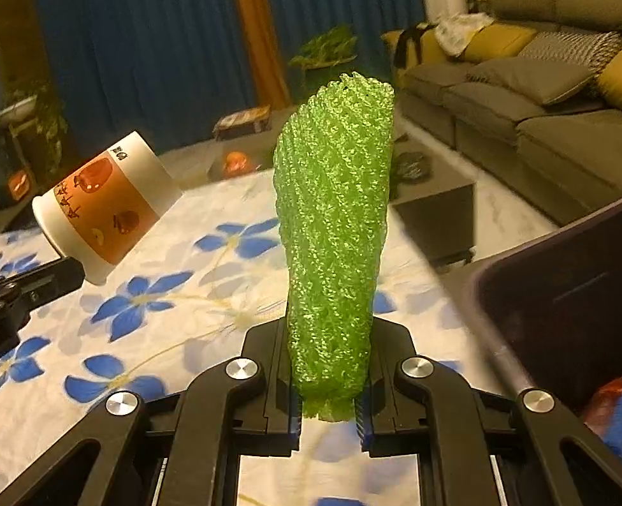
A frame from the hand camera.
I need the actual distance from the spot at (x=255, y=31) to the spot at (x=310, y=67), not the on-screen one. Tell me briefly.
My estimate is 203.2 centimeters.

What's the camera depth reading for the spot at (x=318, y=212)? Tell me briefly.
Close to 9.8 centimeters.

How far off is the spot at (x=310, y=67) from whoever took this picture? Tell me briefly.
Looks like 120.7 centimeters.

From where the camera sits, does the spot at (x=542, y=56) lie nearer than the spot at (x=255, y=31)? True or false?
True.

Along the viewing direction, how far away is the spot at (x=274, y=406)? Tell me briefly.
Maybe 7.8 centimeters.

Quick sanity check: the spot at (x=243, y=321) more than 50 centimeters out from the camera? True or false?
False.

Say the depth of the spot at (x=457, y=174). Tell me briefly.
Somewhere near 98.1 centimeters.

